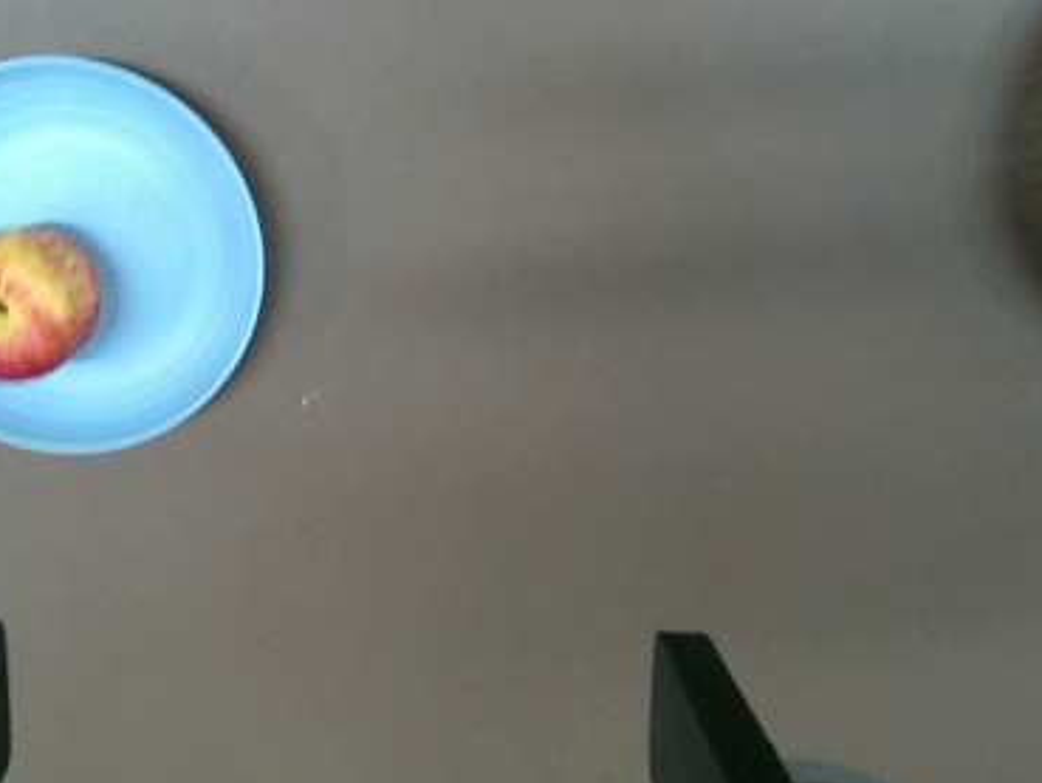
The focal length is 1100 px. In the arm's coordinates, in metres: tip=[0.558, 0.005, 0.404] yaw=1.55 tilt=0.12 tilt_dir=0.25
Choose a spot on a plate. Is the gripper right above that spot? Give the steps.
Plate: pixel (125, 173)
Where the gripper would land: (355, 244)
Offset right in the image ≈ -0.114 m
Offset up in the image ≈ 0.040 m
Image right, in the arm's axes = (cos(yaw), sin(yaw)) = (cos(1.55), sin(1.55)) = (0.021, 1.000)
Image up, in the arm's axes = (-sin(yaw), cos(yaw)) = (-1.000, 0.021)
Move = offset right * image right + offset up * image up = -0.114 * (0.021, 1.000) + 0.040 * (-1.000, 0.021) = (-0.042, -0.113) m
Goal = tip + move = (0.558, 0.005) + (-0.042, -0.113) = (0.516, -0.108) m
Length of the move = sqrt((-0.042)^2 + (-0.113)^2) = 0.121 m
Lined up (within 0.02 m)? 0.121 >= 0.02, so no
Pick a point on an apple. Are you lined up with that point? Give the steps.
Apple: pixel (18, 298)
Where the gripper would land: (355, 244)
Offset right in the image ≈ -0.154 m
Offset up in the image ≈ -0.009 m
Image right, in the arm's axes = (cos(yaw), sin(yaw)) = (cos(1.55), sin(1.55)) = (0.021, 1.000)
Image up, in the arm's axes = (-sin(yaw), cos(yaw)) = (-1.000, 0.021)
Move = offset right * image right + offset up * image up = -0.154 * (0.021, 1.000) + (-0.009) * (-1.000, 0.021) = (0.006, -0.154) m
Goal = tip + move = (0.558, 0.005) + (0.006, -0.154) = (0.564, -0.149) m
Length of the move = sqrt(0.006^2 + (-0.154)^2) = 0.154 m
Lined up (within 0.02 m)? 0.154 >= 0.02, so no
